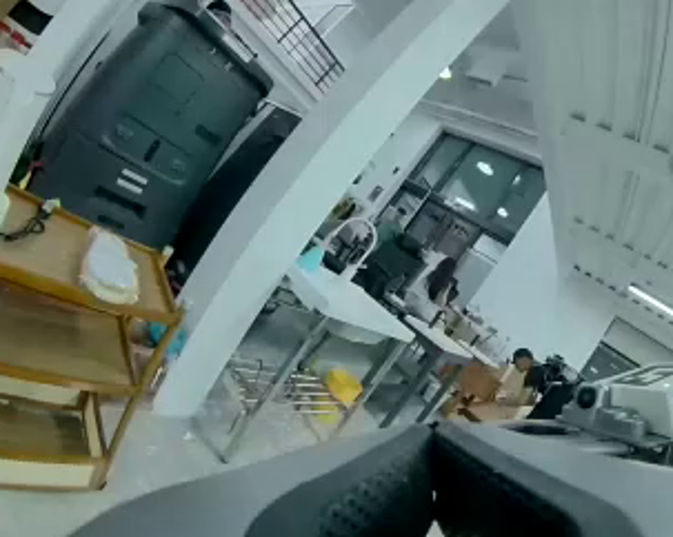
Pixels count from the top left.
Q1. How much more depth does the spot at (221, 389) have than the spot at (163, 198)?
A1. 0.36 m.

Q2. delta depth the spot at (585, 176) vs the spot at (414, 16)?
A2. 1.52 m.

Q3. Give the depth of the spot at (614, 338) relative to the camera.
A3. 4.01 m.

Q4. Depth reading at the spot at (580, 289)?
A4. 4.42 m.

